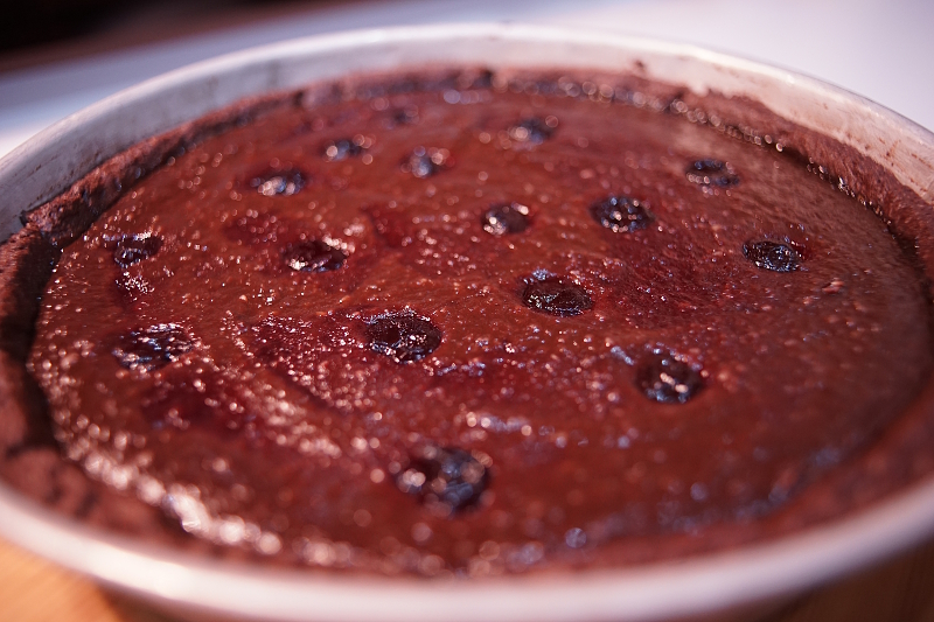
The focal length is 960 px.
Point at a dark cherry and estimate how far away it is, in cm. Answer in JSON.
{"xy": [445, 477], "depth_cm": 20.2}
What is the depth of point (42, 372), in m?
0.23
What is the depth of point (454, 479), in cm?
20.2
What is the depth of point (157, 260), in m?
0.27
